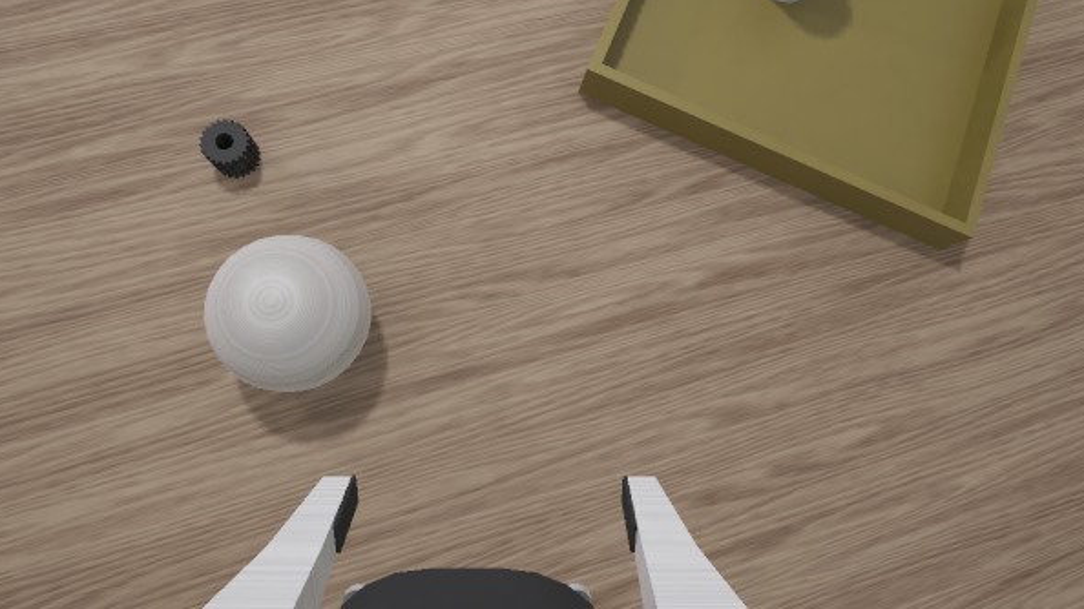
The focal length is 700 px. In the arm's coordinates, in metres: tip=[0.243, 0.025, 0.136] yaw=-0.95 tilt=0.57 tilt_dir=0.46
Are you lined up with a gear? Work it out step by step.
Gear: at (227, 157)
Going straight down, the gripper lands at: (474, 453)
Offset right in the image ≈ -0.116 m
Offset up in the image ≈ 0.133 m
Image right, in the arm's axes = (cos(yaw), sin(yaw)) = (cos(-0.95), sin(-0.95)) = (0.582, -0.813)
Image up, in the arm's axes = (-sin(yaw), cos(yaw)) = (0.813, 0.582)
Move = offset right * image right + offset up * image up = -0.116 * (0.582, -0.813) + 0.133 * (0.813, 0.582) = (0.041, 0.172) m
New position = tip + move = (0.243, 0.025) + (0.041, 0.172) = (0.284, 0.197) m
Length of the move = sqrt(0.041^2 + 0.172^2) = 0.177 m
Lined up (within 0.02 m)? 0.177 >= 0.02, so no
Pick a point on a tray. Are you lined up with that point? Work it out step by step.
Tray: at (833, 73)
Going straight down, the gripper lands at: (474, 453)
Offset right in the image ≈ 0.193 m
Offset up in the image ≈ 0.203 m
Image right, in the arm's axes = (cos(yaw), sin(yaw)) = (cos(-0.95), sin(-0.95)) = (0.582, -0.813)
Image up, in the arm's axes = (-sin(yaw), cos(yaw)) = (0.813, 0.582)
Move = offset right * image right + offset up * image up = 0.193 * (0.582, -0.813) + 0.203 * (0.813, 0.582) = (0.277, -0.039) m
New position = tip + move = (0.243, 0.025) + (0.277, -0.039) = (0.520, -0.014) m
Length of the move = sqrt(0.277^2 + (-0.039)^2) = 0.280 m
Lined up (within 0.02 m)? 0.280 >= 0.02, so no
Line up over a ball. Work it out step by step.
Ball: at (287, 312)
Going straight down, the gripper lands at: (474, 453)
Offset right in the image ≈ -0.073 m
Offset up in the image ≈ 0.056 m
Image right, in the arm's axes = (cos(yaw), sin(yaw)) = (cos(-0.95), sin(-0.95)) = (0.582, -0.813)
Image up, in the arm's axes = (-sin(yaw), cos(yaw)) = (0.813, 0.582)
Move = offset right * image right + offset up * image up = -0.073 * (0.582, -0.813) + 0.056 * (0.813, 0.582) = (0.003, 0.092) m
New position = tip + move = (0.243, 0.025) + (0.003, 0.092) = (0.246, 0.117) m
Length of the move = sqrt(0.003^2 + 0.092^2) = 0.092 m
Already lined up (within 0.02 m)? 0.092 >= 0.02, so no
